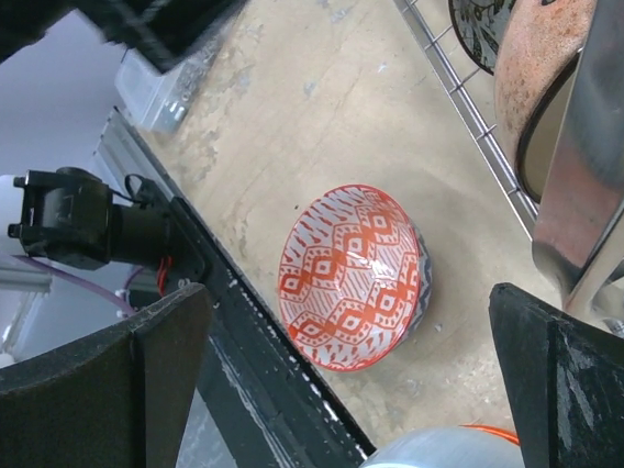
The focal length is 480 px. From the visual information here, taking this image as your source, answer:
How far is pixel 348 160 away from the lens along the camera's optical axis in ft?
1.284

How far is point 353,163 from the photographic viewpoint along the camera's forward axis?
1.274ft

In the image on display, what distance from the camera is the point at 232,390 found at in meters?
0.437

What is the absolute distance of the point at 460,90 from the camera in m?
0.327

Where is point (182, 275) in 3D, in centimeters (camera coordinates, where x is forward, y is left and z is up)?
(52.2, 13.6, -4.4)

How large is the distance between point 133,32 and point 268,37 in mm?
329

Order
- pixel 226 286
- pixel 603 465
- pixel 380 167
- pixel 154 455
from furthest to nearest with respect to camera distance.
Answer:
pixel 226 286 → pixel 380 167 → pixel 154 455 → pixel 603 465

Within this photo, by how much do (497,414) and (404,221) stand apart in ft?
0.415

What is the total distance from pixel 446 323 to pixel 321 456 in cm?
14.4

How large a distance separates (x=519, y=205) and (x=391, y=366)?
13.8 centimetres

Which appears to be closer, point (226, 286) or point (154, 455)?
point (154, 455)

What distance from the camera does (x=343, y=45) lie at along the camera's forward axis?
42.0 cm

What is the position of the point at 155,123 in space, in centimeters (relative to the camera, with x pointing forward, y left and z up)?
(59.3, 18.6, 13.2)

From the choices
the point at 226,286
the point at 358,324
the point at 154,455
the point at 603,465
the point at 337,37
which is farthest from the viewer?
the point at 226,286

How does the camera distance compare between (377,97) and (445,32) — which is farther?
(377,97)

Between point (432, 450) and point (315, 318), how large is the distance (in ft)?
0.523

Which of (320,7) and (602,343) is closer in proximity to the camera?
(602,343)

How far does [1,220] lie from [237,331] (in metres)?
0.226

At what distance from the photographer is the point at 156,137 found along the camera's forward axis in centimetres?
64.8

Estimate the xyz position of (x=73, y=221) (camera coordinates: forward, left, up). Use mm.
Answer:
(455, 217, 11)

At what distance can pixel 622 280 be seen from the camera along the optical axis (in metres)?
0.235

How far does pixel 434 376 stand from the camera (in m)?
0.303

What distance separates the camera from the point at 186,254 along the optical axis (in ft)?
1.721
